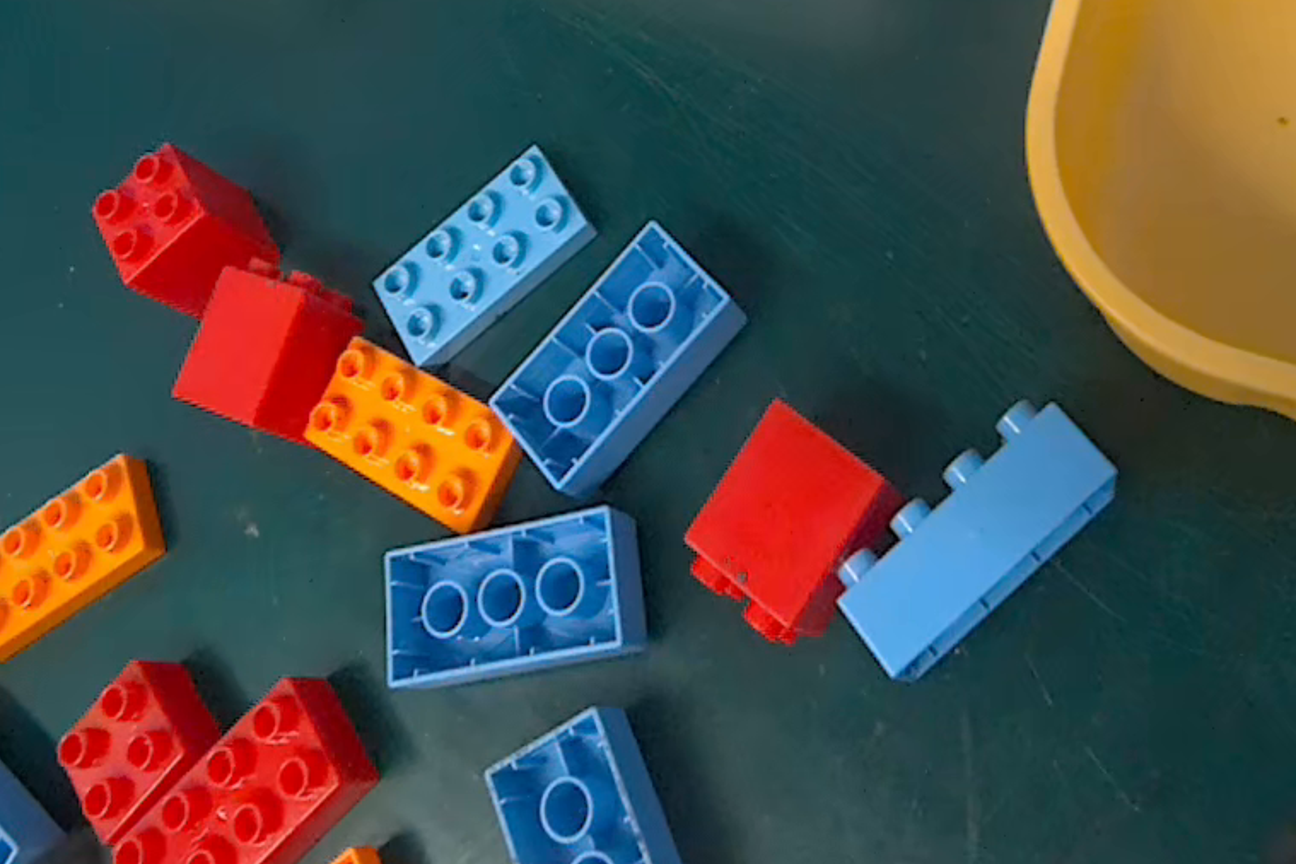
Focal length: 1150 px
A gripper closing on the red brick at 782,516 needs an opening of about three centimetres.
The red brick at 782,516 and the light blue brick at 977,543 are four centimetres apart.
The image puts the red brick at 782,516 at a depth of twenty-seven centimetres.
